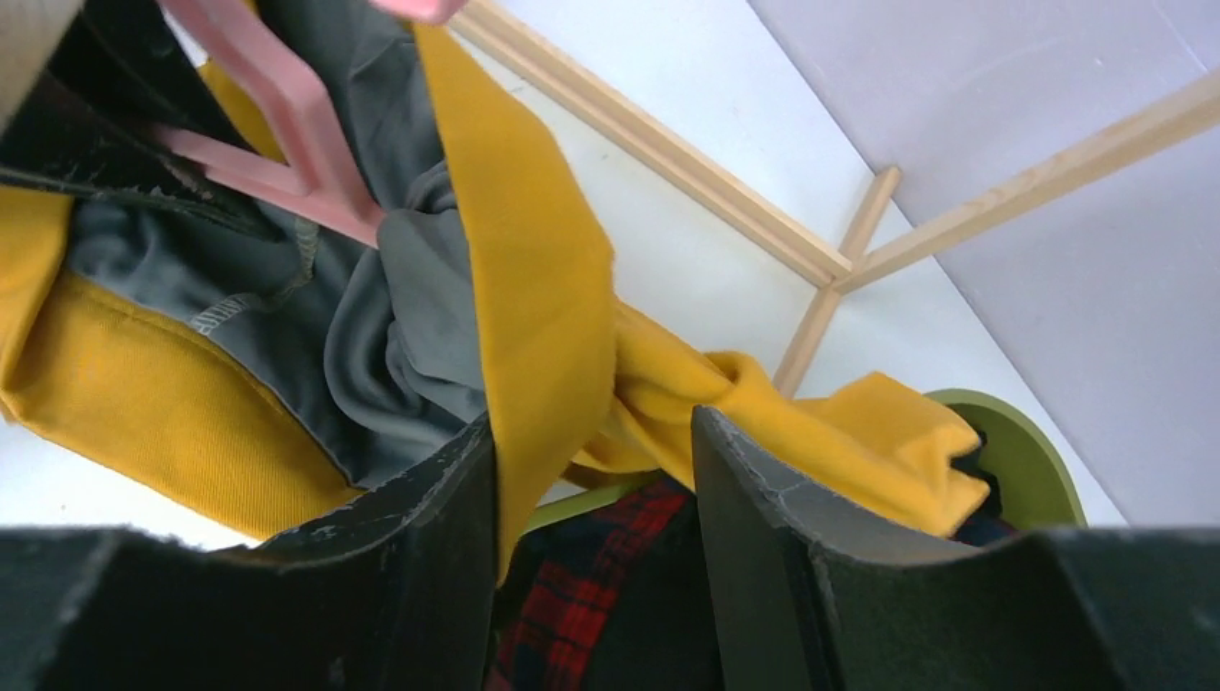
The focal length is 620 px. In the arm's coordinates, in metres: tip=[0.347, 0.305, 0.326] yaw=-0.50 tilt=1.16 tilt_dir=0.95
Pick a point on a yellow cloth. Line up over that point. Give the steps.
Yellow cloth: at (120, 385)
Spot straight below the gripper: (599, 418)
Offset right in the picture ~ -0.118 m
Offset up in the picture ~ 0.009 m
Picture right, in the arm's axes = (cos(yaw), sin(yaw)) = (cos(-0.50), sin(-0.50)) = (0.878, -0.479)
Picture up, in the arm's axes = (-sin(yaw), cos(yaw)) = (0.479, 0.878)
Move = offset right * picture right + offset up * picture up = -0.118 * (0.878, -0.479) + 0.009 * (0.479, 0.878) = (-0.099, 0.064) m
New position = tip + move = (0.347, 0.305) + (-0.099, 0.064) = (0.248, 0.369) m
Length of the move = sqrt((-0.099)**2 + 0.064**2) = 0.118 m
Lined up before the move (within 0.02 m)? 0.118 >= 0.02, so no
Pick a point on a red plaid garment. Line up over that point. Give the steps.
Red plaid garment: at (553, 637)
Spot straight below the gripper: (599, 418)
Offset right in the picture ~ 0.020 m (measured in the arm's xy plane; from this camera angle, the point appears left of the landing spot)
Offset up in the picture ~ -0.079 m
Picture right, in the arm's axes = (cos(yaw), sin(yaw)) = (cos(-0.50), sin(-0.50)) = (0.878, -0.479)
Picture up, in the arm's axes = (-sin(yaw), cos(yaw)) = (0.479, 0.878)
Move = offset right * picture right + offset up * picture up = 0.020 * (0.878, -0.479) + (-0.079) * (0.479, 0.878) = (-0.020, -0.079) m
New position = tip + move = (0.347, 0.305) + (-0.020, -0.079) = (0.327, 0.226) m
Length of the move = sqrt((-0.020)**2 + (-0.079)**2) = 0.081 m
Lined up before the move (within 0.02 m)? 0.081 >= 0.02, so no
